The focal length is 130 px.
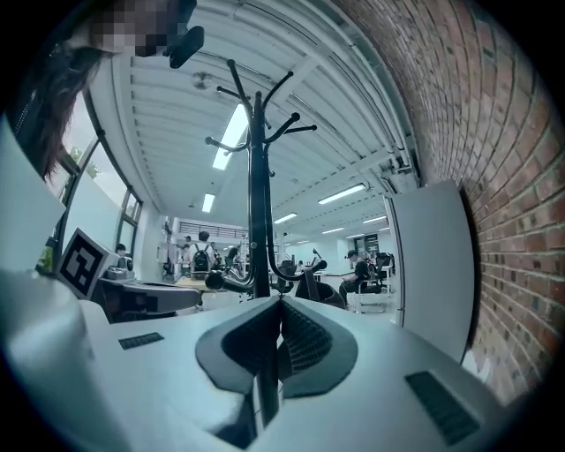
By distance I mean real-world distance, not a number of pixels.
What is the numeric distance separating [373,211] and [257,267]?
15.902 feet

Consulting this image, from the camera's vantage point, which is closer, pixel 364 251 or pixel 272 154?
pixel 272 154

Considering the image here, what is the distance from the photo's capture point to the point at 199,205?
3752 mm

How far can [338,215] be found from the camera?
428.4cm

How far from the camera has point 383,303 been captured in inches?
93.63

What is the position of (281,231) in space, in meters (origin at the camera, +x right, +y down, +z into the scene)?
(-0.034, 0.110, 4.634)

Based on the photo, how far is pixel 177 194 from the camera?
3149 millimetres

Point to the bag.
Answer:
[317, 287]

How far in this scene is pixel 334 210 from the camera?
432.5cm

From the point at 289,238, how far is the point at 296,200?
4.449ft

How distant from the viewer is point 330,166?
8.562ft

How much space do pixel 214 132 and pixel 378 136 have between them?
108.19 inches

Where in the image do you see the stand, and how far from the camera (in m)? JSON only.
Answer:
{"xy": [258, 195], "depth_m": 0.270}

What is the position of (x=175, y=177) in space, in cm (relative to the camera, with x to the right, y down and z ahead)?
(-247.7, -120.0, 246.9)

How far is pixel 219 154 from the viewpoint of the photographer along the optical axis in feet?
5.642

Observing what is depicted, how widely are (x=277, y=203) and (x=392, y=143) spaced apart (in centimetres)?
342.1

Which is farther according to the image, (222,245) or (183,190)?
(222,245)

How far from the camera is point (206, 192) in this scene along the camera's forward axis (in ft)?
10.510

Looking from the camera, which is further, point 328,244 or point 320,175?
point 328,244
